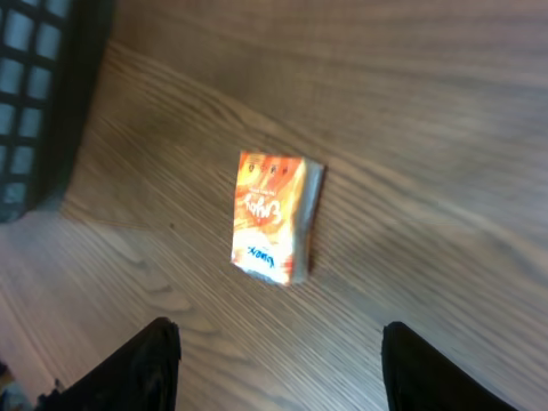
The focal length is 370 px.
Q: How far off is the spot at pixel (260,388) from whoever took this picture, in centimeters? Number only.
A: 26.4
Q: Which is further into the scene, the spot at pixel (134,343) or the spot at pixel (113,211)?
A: spot at pixel (113,211)
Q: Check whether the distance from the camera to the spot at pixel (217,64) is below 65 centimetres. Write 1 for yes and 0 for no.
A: 1
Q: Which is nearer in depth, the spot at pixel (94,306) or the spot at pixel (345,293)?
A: spot at pixel (345,293)
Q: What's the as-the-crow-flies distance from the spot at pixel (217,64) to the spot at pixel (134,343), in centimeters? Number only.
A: 24.6
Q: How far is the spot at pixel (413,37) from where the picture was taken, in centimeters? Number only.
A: 20.3
